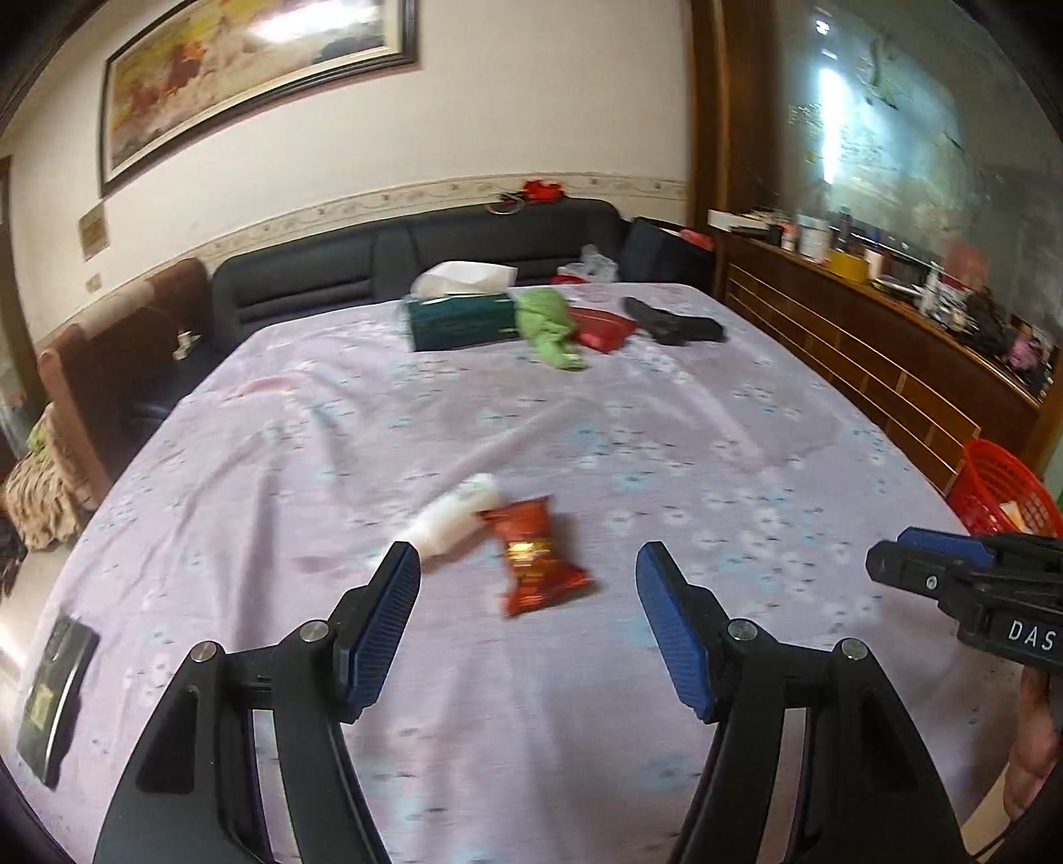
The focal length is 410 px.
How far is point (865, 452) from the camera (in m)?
0.309
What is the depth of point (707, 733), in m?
0.150
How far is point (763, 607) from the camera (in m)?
0.205
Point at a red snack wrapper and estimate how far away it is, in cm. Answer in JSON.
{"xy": [544, 577], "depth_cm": 21.4}
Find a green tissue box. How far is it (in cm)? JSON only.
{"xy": [463, 319], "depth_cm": 48.9}
